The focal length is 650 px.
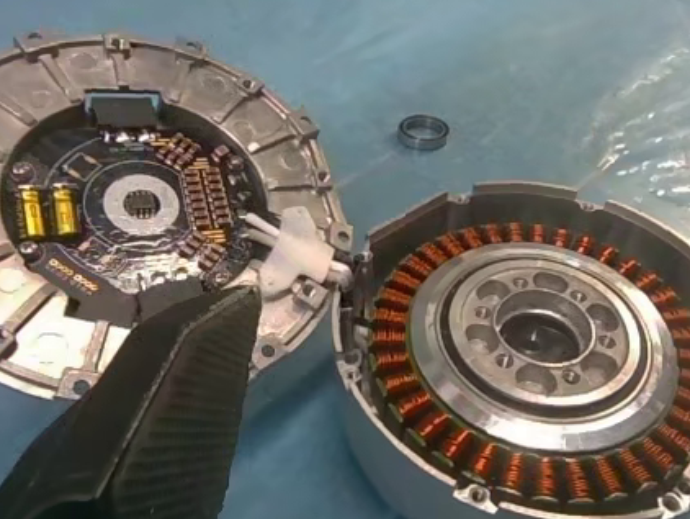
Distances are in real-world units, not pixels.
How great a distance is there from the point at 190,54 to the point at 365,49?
0.555ft

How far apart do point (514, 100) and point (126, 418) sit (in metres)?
0.252

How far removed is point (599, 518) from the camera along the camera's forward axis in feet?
0.353

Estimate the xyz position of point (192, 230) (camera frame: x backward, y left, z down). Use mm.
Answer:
(-146, 33, -6)

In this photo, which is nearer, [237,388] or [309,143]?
[237,388]

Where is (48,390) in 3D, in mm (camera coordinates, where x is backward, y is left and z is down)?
(-116, 51, 23)

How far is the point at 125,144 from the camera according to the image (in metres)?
0.150

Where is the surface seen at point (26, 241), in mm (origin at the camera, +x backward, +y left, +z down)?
(-129, 61, -3)

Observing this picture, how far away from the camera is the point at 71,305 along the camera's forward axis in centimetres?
12.8

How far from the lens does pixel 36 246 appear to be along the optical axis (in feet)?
0.424

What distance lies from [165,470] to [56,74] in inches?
4.16

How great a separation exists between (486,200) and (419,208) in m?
0.020

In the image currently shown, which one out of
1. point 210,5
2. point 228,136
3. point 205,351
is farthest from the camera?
point 210,5

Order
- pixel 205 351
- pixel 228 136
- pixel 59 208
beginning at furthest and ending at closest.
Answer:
pixel 228 136 > pixel 59 208 > pixel 205 351

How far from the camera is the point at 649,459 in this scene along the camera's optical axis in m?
0.121

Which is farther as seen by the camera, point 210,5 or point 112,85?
point 210,5

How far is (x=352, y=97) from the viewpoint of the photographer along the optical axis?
0.281 metres

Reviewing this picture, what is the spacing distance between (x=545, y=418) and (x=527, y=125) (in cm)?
17.2

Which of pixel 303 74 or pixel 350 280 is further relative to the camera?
pixel 303 74

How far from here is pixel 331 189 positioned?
160mm

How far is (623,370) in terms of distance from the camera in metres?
0.132

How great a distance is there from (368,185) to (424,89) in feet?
0.252

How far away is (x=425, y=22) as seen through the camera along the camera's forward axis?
1.113ft
